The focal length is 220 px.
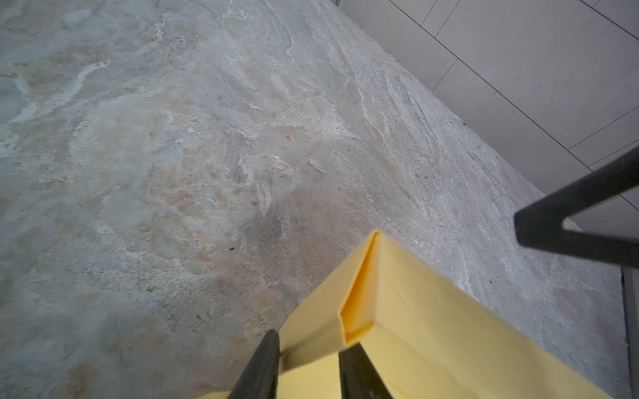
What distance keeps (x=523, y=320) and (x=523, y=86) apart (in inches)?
14.75

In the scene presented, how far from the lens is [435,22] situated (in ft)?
1.412

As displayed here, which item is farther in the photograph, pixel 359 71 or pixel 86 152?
pixel 359 71

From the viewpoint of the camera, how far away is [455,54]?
428 millimetres

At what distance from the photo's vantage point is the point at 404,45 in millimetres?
481

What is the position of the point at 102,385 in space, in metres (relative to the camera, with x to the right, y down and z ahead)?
(-0.104, 0.082, 0.112)

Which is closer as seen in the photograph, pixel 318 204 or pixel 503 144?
pixel 318 204

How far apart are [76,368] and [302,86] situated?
313 mm

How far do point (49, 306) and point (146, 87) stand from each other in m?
0.184

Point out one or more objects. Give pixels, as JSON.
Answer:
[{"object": "box", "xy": [449, 328]}]

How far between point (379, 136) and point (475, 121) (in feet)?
0.962

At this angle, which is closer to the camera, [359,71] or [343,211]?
[343,211]

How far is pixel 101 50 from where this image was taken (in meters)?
0.215

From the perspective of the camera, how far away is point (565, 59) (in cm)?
34.2

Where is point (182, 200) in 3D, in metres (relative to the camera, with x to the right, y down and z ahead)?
(-0.097, -0.008, 0.171)

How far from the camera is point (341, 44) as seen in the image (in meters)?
0.394

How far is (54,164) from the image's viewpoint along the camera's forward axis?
154 millimetres

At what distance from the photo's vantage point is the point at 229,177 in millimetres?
193
